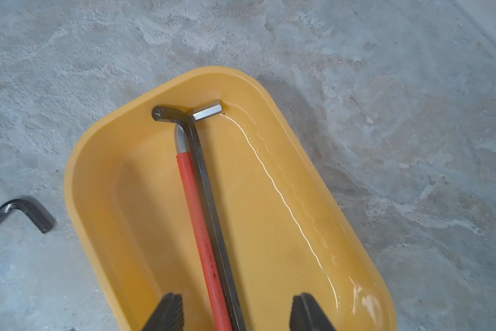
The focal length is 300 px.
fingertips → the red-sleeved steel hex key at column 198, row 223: 17 centimetres
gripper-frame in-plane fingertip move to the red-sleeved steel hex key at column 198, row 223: left 4 centimetres, down 9 centimetres
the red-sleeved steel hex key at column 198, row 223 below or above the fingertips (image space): above
